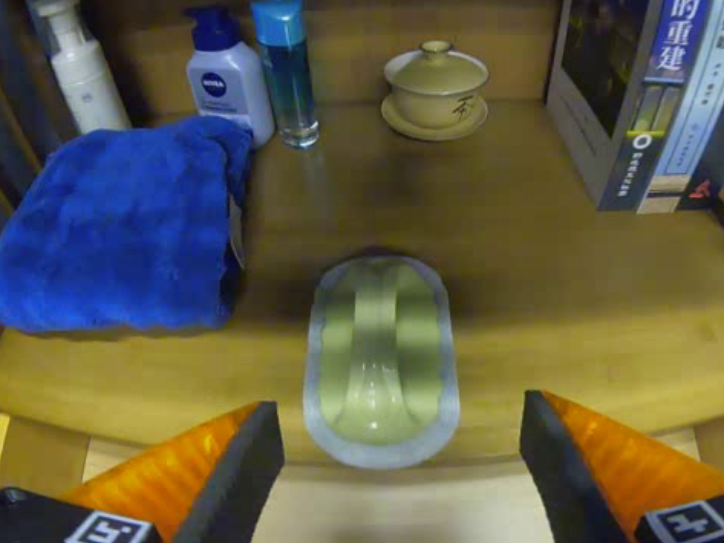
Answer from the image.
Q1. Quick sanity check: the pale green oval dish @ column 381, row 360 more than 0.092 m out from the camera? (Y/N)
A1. Y.

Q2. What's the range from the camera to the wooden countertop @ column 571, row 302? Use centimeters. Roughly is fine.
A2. About 26 cm from the camera.

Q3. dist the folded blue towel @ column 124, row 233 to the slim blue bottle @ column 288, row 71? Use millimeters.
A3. ~186 mm

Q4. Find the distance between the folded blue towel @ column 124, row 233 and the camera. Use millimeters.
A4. 255 mm.

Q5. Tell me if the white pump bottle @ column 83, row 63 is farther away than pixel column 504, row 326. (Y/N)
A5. Y.

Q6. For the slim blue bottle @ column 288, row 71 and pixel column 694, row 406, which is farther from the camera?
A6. The slim blue bottle @ column 288, row 71 is further away.

